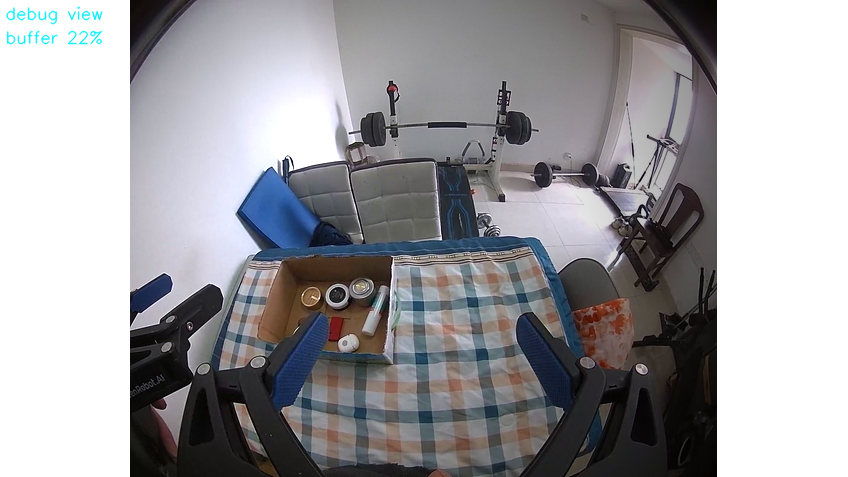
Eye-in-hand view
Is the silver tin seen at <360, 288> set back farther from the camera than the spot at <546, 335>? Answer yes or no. yes
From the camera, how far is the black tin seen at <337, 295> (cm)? 57.7 cm
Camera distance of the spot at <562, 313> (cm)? 49.7 cm
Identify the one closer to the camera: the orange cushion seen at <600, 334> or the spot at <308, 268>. the orange cushion seen at <600, 334>
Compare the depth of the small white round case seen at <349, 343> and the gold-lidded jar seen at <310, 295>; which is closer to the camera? the small white round case
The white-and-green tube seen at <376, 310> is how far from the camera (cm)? 53.7 cm
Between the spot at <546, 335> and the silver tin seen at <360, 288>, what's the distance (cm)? 51.7 cm
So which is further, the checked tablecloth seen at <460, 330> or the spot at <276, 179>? the spot at <276, 179>
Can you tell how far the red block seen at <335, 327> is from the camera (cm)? 53.6 cm
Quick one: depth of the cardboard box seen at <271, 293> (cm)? 49.3 cm
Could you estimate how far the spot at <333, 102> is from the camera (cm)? 150.7 cm
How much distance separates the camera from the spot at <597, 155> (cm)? 206.4 cm
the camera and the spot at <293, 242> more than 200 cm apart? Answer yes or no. no
